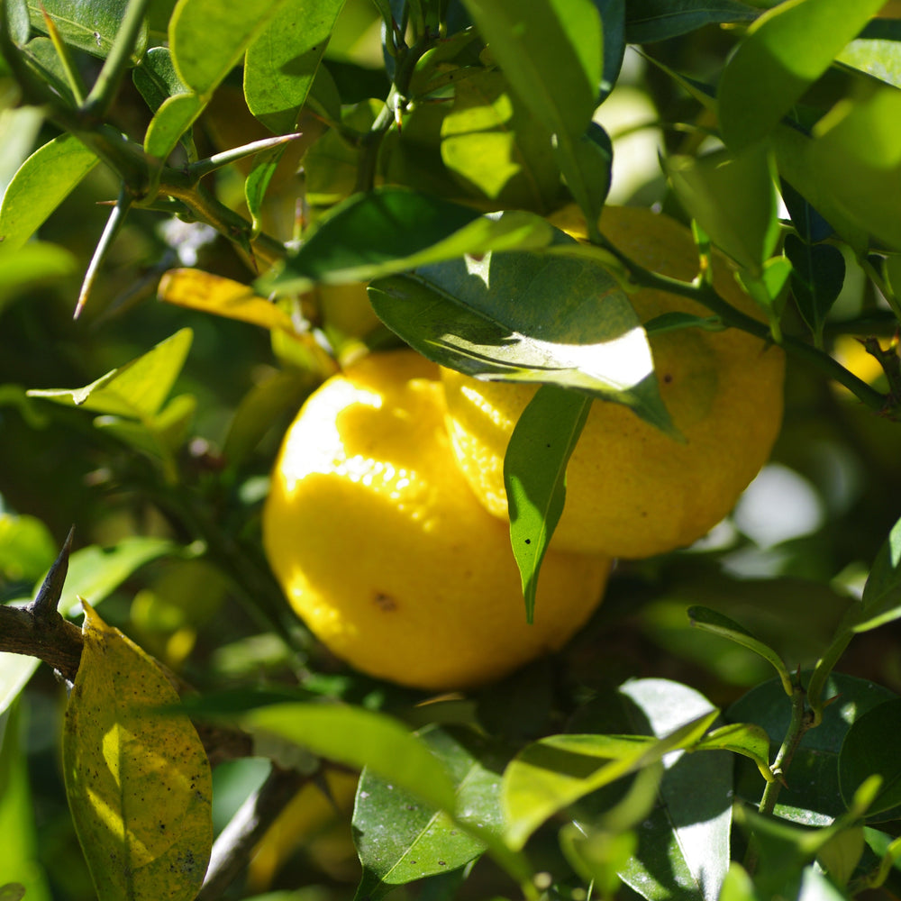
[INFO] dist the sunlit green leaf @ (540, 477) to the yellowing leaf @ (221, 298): 0.103 meters
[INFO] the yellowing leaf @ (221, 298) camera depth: 0.312 meters
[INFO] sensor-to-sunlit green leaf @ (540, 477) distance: 0.246 meters
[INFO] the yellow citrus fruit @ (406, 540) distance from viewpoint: 0.295 meters
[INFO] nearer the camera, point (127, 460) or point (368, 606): point (368, 606)
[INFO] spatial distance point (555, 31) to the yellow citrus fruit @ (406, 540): 0.121 meters
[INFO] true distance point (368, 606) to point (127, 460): 0.106 meters
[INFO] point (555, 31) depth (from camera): 0.211 meters
